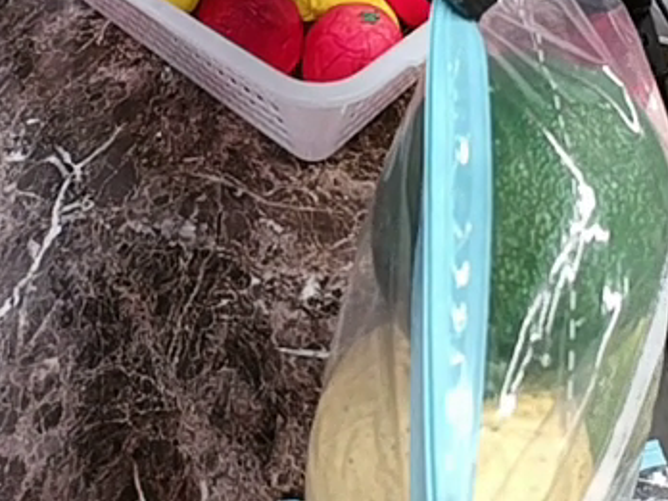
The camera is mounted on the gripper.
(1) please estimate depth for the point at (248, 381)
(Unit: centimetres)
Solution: 33.4cm
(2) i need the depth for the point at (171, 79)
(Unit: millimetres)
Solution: 440mm
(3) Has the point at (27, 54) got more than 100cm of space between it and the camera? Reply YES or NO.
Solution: NO
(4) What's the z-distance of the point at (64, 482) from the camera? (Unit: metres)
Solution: 0.302m
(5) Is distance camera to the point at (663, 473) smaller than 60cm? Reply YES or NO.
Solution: YES
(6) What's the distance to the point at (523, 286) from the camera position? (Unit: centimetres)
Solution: 10.8cm
